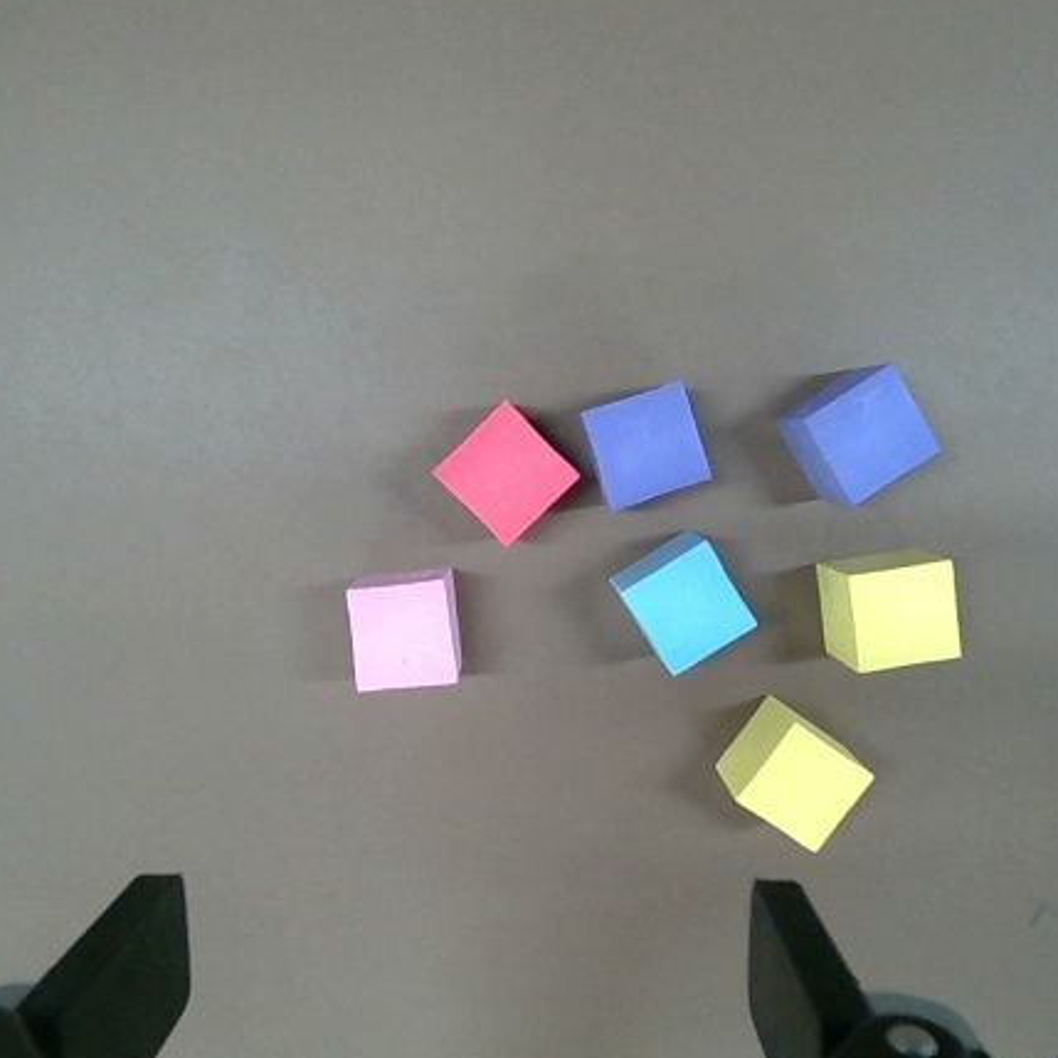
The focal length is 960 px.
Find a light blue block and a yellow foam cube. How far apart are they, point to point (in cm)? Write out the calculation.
Light blue block: pixel (681, 598), depth ≈ 56.0 cm
Yellow foam cube: pixel (785, 770), depth ≈ 57.4 cm
Gap across the image ≈ 12.3 cm
Depth gap = 57.4 − 56.0 = 1.4 cm
Total distance = √(gap across the image² + depth gap²) = √(12.3² + 1.4²) = 12.4 cm
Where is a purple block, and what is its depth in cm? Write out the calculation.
Position in the image: (403, 612)
Edges: (399, 575), (410, 685)
Size in the image = √((410 − 399)² + (685 − 575)²) = 111 px
Real size ≈ 6.6 cm
Depth = focal length × real size ÷ size in the image = 960 × 6.6 ÷ 111 = 57.1 cm
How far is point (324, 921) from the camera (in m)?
0.648
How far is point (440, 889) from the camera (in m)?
0.647
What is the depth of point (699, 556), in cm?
55.7
